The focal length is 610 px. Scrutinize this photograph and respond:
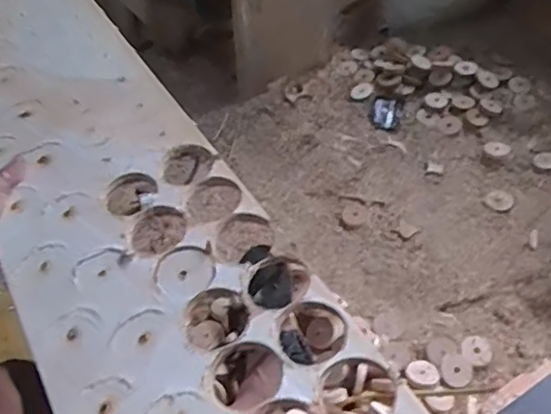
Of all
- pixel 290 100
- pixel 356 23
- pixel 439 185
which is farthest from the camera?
pixel 356 23

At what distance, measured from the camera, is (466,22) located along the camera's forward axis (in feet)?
5.496

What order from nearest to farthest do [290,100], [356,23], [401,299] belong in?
[401,299]
[290,100]
[356,23]

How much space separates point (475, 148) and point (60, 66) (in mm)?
946

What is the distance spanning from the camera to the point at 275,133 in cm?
146.5

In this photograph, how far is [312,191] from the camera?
4.354 ft

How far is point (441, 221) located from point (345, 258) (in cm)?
21.5

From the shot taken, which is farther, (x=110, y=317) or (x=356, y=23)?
(x=356, y=23)

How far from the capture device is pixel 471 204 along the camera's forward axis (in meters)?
1.262

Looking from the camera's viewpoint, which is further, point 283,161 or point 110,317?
point 283,161

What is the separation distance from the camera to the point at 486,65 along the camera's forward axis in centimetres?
160.4

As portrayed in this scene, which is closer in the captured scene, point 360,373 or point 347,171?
point 360,373

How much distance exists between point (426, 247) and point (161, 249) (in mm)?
734

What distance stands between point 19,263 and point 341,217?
0.770m

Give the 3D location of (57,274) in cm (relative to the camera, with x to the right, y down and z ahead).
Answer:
(-19.8, 6.1, 56.1)

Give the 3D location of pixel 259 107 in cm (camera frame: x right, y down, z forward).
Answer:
(-4.0, -24.9, 154.5)

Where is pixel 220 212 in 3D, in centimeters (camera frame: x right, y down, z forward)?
(-5.1, 0.5, 57.6)

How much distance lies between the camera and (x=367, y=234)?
1.211 meters

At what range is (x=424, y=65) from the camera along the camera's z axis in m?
1.573

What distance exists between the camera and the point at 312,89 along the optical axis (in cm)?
155.8

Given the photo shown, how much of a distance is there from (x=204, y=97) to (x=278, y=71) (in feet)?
0.658

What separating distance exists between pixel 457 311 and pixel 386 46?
2.678ft

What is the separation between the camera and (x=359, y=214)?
125.2 cm
